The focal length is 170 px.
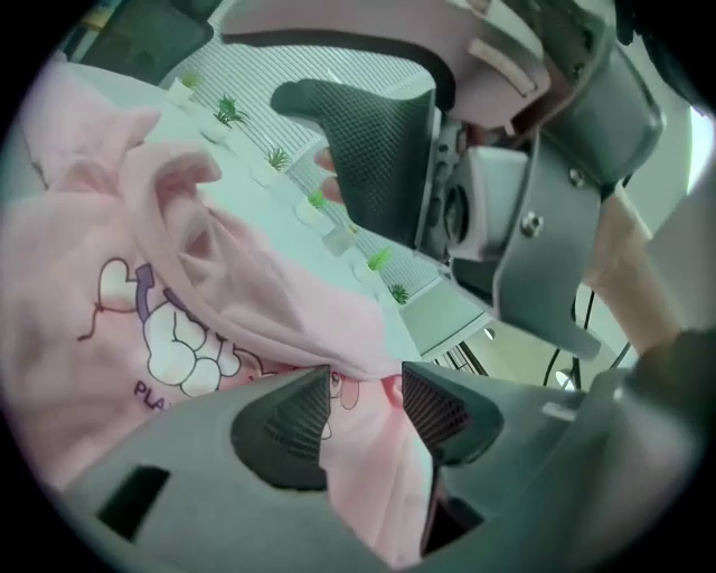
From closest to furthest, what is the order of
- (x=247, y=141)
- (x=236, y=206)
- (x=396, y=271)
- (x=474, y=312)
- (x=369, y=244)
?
(x=236, y=206) < (x=247, y=141) < (x=369, y=244) < (x=396, y=271) < (x=474, y=312)

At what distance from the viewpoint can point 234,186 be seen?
0.206 metres

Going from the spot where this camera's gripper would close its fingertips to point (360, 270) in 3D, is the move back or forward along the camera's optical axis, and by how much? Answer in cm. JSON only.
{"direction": "forward", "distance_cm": 34.6}

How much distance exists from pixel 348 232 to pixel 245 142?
491 mm

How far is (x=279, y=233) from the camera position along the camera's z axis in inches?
9.74

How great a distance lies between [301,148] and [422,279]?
1040mm

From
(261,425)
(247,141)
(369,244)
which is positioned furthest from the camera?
(369,244)

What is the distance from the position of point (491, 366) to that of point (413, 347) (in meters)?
5.106

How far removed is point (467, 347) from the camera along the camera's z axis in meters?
1.746

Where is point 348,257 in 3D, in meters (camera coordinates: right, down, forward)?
(-0.049, -0.080, 0.541)

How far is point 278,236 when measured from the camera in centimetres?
23.9

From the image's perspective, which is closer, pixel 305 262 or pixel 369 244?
pixel 305 262

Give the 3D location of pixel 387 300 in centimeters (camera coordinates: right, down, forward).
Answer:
(6.7, 5.1, 47.0)

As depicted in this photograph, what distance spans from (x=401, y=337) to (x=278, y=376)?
421 millimetres

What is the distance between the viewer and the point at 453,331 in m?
1.734

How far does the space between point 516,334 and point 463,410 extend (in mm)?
5790

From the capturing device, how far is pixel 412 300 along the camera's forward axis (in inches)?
47.89

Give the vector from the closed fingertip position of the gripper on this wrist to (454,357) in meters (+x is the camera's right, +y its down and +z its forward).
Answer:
(1.091, 0.855, 1.689)

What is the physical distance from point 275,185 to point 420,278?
1002 millimetres

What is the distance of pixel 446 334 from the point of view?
1.730 m

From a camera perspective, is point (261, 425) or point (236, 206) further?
point (236, 206)

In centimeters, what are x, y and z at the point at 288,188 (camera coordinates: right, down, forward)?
(-23.8, -29.6, 46.5)

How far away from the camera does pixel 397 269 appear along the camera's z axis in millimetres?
1058

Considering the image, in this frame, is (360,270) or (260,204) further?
(360,270)

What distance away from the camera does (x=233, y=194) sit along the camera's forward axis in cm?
19.3

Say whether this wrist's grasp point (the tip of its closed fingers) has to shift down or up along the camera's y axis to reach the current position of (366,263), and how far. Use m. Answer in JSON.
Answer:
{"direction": "up", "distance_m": 0.105}

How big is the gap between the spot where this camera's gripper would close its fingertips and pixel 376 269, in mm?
372
